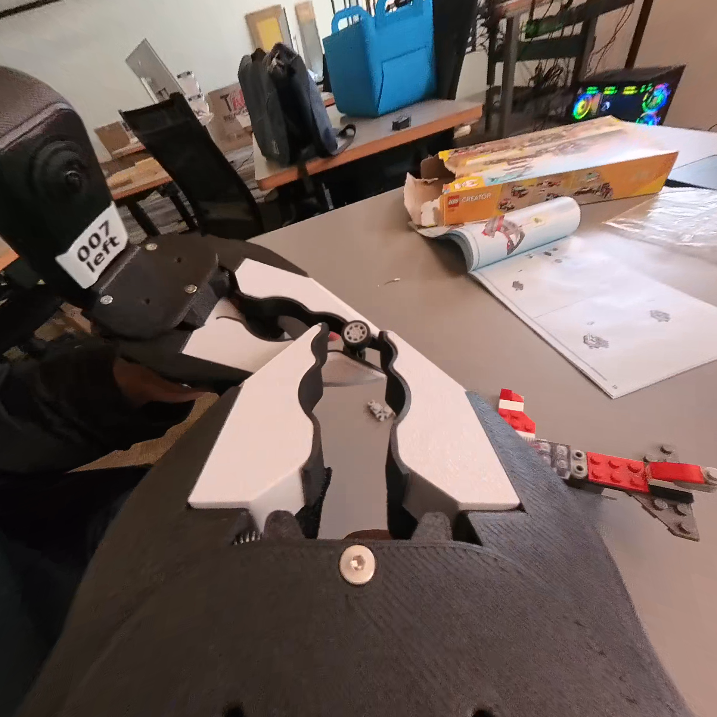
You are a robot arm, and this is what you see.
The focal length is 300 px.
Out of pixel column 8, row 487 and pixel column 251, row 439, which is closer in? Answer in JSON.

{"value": "pixel column 251, row 439"}

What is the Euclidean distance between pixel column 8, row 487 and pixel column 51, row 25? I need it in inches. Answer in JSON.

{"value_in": 278.5}

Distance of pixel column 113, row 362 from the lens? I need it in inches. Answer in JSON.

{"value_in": 9.6}

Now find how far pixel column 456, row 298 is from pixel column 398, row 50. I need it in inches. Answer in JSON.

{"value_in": 50.5}

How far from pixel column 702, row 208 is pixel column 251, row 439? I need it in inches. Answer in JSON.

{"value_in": 20.1}

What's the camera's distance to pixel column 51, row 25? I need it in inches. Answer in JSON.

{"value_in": 159.4}

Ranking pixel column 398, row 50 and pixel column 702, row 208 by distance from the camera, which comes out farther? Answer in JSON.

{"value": "pixel column 398, row 50"}

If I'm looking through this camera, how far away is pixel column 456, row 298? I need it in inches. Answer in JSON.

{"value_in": 12.9}

